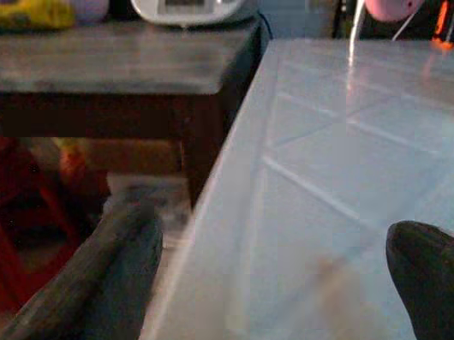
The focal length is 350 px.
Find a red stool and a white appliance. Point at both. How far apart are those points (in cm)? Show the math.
Red stool: pixel (8, 175), depth ≈ 85.5 cm
White appliance: pixel (184, 13), depth ≈ 71.4 cm
Difference across the image ≈ 56.8 cm
Depth difference = 85.5 - 71.4 = 14.1 cm
Straight-line distance = sqrt(difference across the image^2 + depth difference^2) = sqrt(56.8^2 + 14.1^2) = 58.5 cm
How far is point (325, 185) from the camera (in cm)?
21.1
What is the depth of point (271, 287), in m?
0.145
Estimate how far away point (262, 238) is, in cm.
17.2
